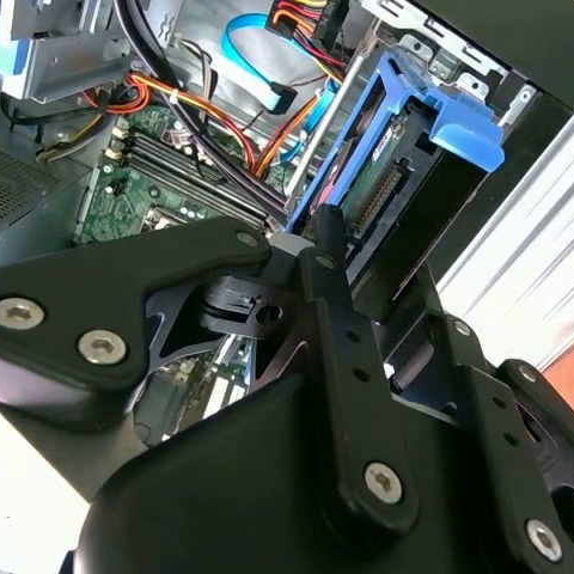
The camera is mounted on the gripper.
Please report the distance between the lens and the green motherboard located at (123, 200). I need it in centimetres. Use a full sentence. The green motherboard located at (123, 200) lies at roughly 43.3 cm from the camera.
